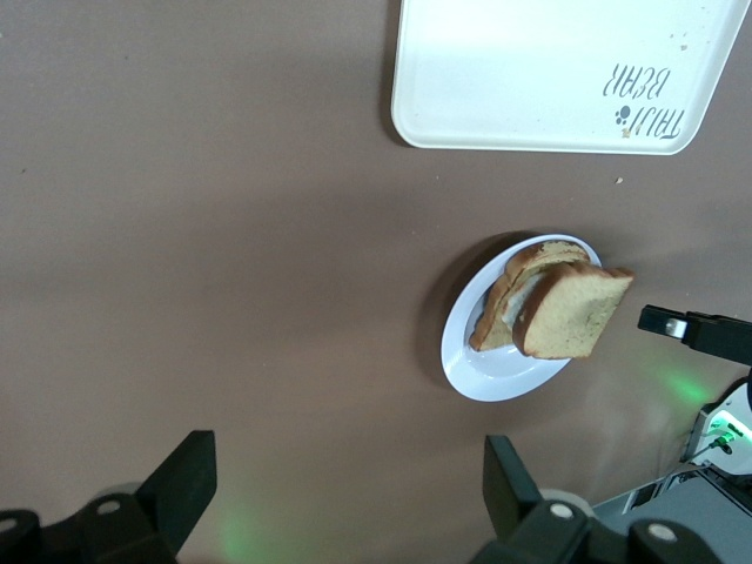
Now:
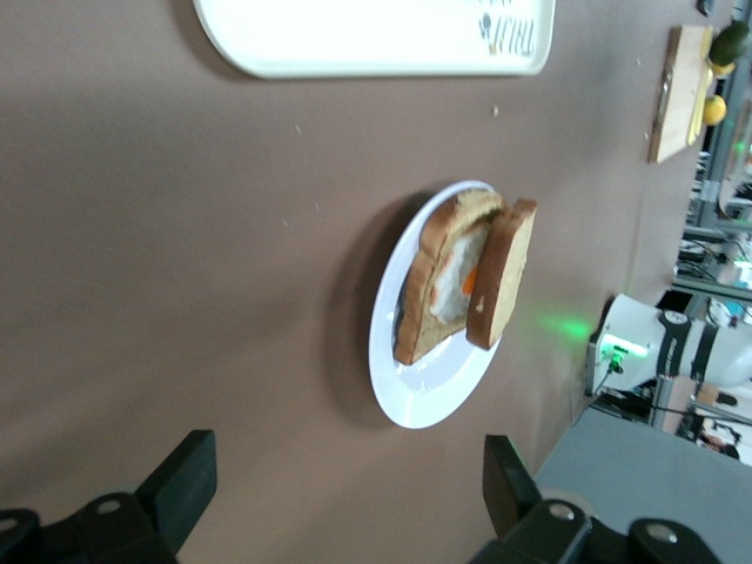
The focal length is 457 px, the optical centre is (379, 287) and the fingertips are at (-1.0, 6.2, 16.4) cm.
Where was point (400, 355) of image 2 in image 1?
[472, 341]
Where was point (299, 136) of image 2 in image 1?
[436, 182]
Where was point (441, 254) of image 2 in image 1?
[517, 281]
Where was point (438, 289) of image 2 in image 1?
[510, 305]
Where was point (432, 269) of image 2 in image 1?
[508, 289]
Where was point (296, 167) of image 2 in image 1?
[430, 200]
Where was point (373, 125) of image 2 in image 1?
[494, 181]
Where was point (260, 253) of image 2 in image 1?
[392, 246]
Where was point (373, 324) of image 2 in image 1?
[452, 312]
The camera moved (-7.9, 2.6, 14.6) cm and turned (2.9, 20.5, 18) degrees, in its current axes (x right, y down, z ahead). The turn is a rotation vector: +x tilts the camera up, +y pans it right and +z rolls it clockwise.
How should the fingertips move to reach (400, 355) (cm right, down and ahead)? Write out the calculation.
In image 1: (472, 341)
Lens distortion: small
With the camera's turn undone = (472, 341) rotated by (-2.9, -20.5, -18) degrees = (325, 358)
Parallax in x = 325 - 400 = -75 px
Pixels from centre = 325 - 379 = -54 px
Depth = (focal length * move right - pixels from centre * move ahead) / parallax = (457 * (-7.9) - (-54) * 14.6) / (-75) = (-3610.3 - (-788.4)) / (-75) = -2821.9 / (-75) = 37.6 cm
Right of the camera = (x - centre x) * depth / focal length = (400 - 379) * 37.6 / 457 = 1.7 cm
Down from the camera = (y - centre y) * depth / focal length = (355 - 287) * 37.6 / 457 = 5.6 cm
From the fingertips = (right, down, depth) - fingertips = (1.7, 5.6, 37.6) - (-1.0, 6.2, 16.4) = (2.7, -0.6, 21.2) cm
Between the fingers? no
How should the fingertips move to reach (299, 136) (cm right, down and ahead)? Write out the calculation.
In image 1: (436, 182)
Lens distortion: small
With the camera's turn undone = (436, 182) rotated by (-2.9, -20.5, -18) degrees = (240, 216)
Parallax in y = 216 - 136 = 80 px
Pixels from centre = 216 - 287 = -71 px
Depth = (focal length * move down - pixels from centre * move ahead) / parallax = (457 * 2.6 - (-71) * 14.6) / 80 = (1188.2 - (-1036.6)) / 80 = 2224.8 / 80 = 27.8 cm
Right of the camera = (x - centre x) * depth / focal length = (299 - 379) * 27.8 / 457 = -4.9 cm
Down from the camera = (y - centre y) * depth / focal length = (136 - 287) * 27.8 / 457 = -9.2 cm
From the fingertips = (right, down, depth) - fingertips = (-4.9, -9.2, 27.8) - (-1.0, 6.2, 16.4) = (-3.9, -15.4, 11.4) cm
Between the fingers? no
